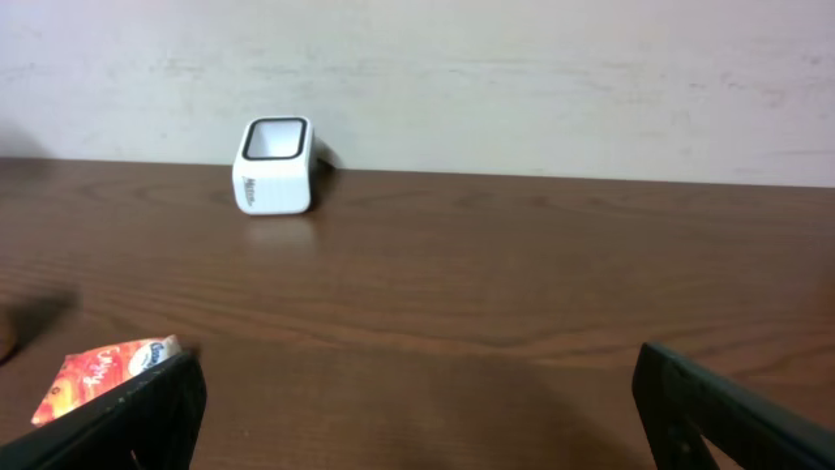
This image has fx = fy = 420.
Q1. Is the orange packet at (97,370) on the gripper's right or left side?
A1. left

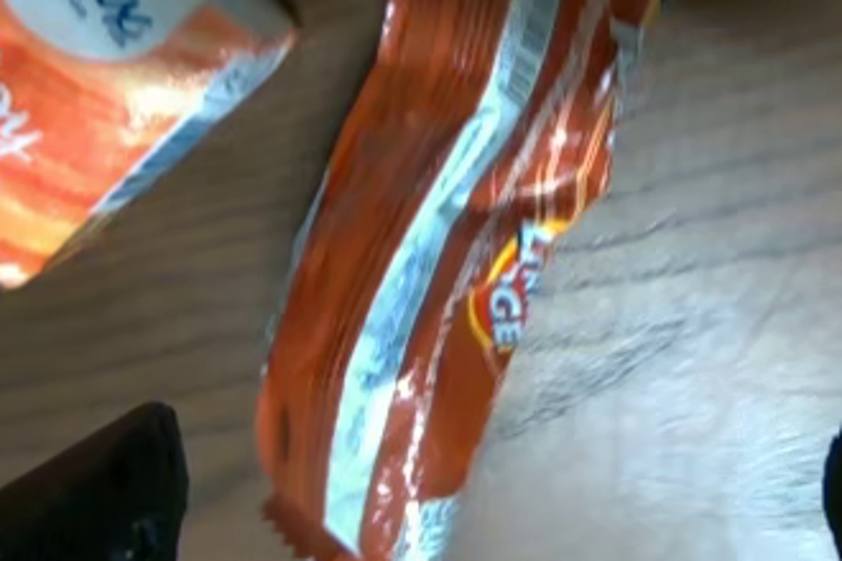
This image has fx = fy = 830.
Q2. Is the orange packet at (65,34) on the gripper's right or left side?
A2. left

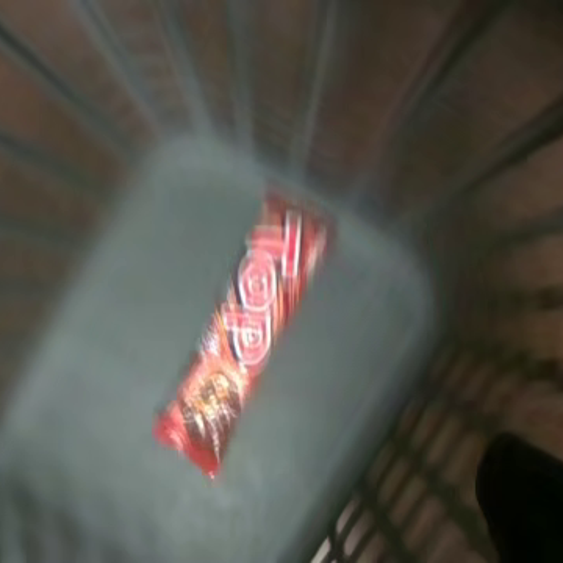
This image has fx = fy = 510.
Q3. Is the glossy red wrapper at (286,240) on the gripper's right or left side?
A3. right

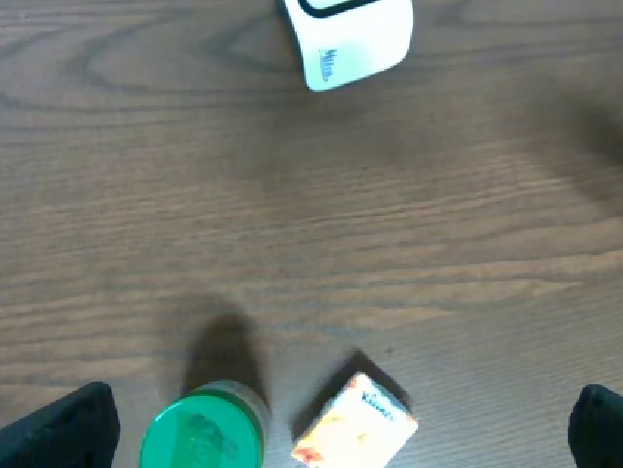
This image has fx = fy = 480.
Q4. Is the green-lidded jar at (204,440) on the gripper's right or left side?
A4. left

